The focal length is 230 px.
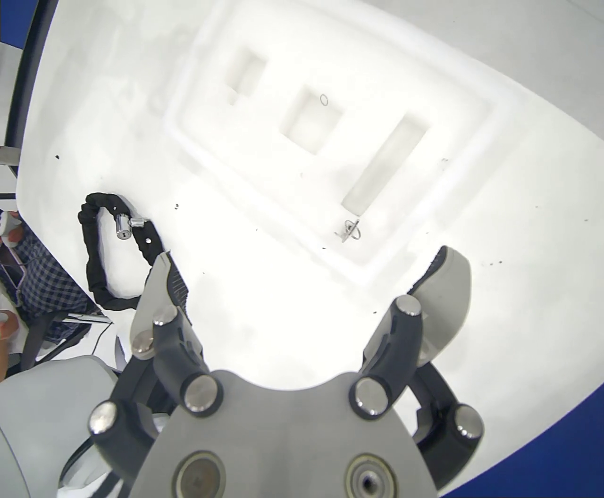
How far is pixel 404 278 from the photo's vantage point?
240mm

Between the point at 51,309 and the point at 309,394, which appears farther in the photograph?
the point at 51,309

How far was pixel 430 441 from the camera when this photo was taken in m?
0.062

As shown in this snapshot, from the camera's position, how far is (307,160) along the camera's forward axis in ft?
0.736

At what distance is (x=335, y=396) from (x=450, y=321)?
0.165 feet

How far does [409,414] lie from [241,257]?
28.8 cm

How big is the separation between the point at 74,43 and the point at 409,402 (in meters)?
0.757

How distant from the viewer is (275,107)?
0.745 feet

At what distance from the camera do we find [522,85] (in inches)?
6.92

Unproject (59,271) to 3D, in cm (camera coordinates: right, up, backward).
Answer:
(-63.5, -9.3, -57.5)

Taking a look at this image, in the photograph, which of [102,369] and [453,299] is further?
[102,369]

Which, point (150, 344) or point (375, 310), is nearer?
point (150, 344)

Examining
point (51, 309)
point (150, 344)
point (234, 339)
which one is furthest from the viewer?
point (51, 309)

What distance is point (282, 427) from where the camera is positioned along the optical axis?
0.167 ft

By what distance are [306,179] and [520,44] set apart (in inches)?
8.90

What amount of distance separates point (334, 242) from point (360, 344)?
0.461ft

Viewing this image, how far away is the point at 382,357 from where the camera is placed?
0.068m

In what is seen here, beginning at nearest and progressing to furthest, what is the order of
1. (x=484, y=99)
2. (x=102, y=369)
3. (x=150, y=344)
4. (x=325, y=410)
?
(x=325, y=410)
(x=150, y=344)
(x=484, y=99)
(x=102, y=369)

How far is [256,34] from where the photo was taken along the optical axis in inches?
8.64

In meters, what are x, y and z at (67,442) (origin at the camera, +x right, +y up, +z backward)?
(-0.365, -0.333, -0.314)

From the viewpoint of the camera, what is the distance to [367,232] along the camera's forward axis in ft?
0.695

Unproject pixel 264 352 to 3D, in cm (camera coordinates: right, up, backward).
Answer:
(-4.3, -16.3, -31.6)

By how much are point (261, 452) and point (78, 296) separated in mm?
859
